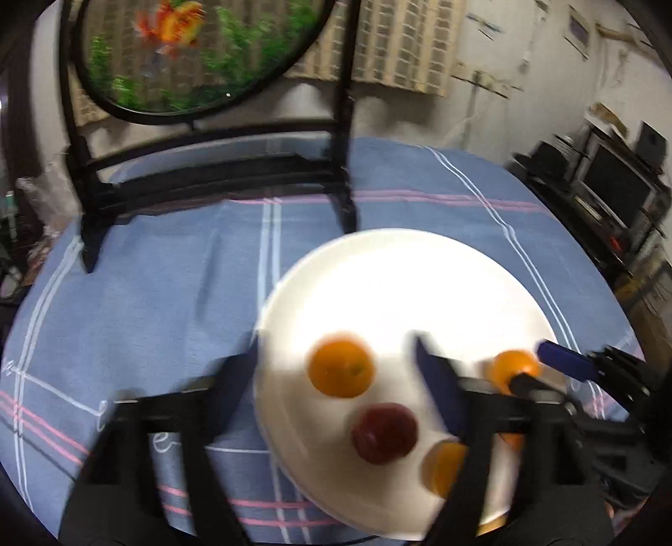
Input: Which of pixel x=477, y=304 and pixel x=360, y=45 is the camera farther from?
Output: Pixel x=360, y=45
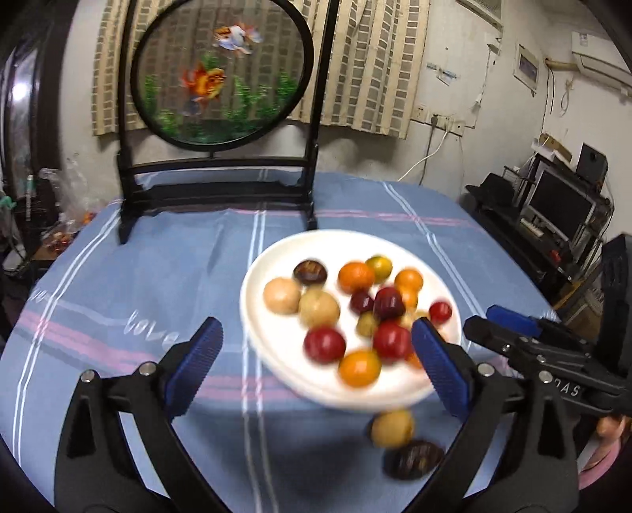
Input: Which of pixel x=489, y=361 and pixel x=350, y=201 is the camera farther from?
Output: Pixel x=350, y=201
